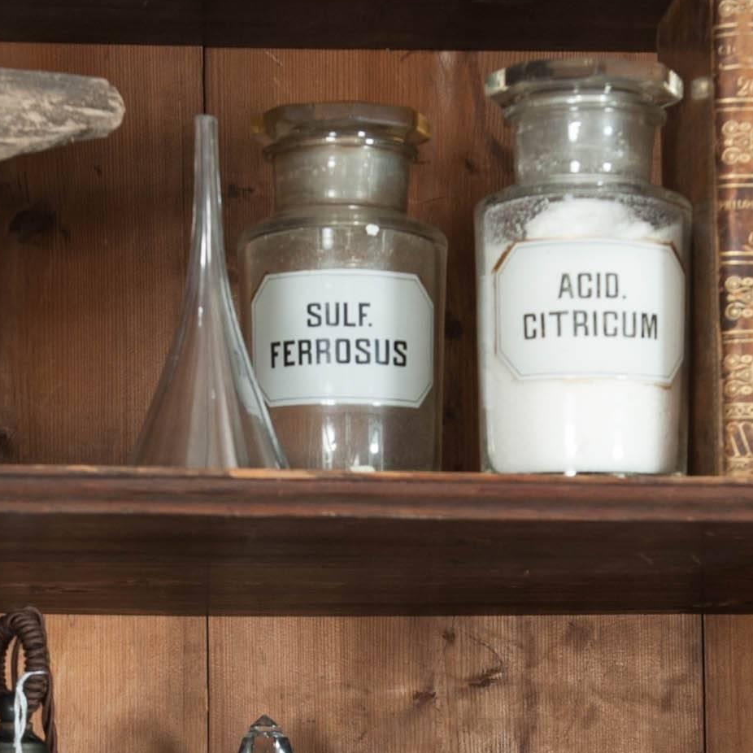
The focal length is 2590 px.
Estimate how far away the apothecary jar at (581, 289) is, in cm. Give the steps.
Edge pixels: (576, 54), (576, 475)
Actual size ~ 19.4 cm
Size in the image = 475 - 54 = 421 px
Distance from the camera = focal length * actual size / size in the image = 2590 * 19.4 / 421 = 119.3 cm
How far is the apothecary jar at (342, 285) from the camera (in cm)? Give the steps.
Edge pixels: (342, 101), (342, 470)
Actual size ~ 18.3 cm
Size in the image = 470 - 101 = 369 px
Distance from the camera = focal length * actual size / size in the image = 2590 * 18.3 / 369 = 128.4 cm
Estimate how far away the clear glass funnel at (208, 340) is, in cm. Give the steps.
Edge pixels: (201, 114), (271, 470)
Actual size ~ 18.1 cm
Size in the image = sqrt((271 - 201)**2 + (470 - 114)**2) = 363 px
Distance from the camera = focal length * actual size / size in the image = 2590 * 18.1 / 363 = 129.1 cm
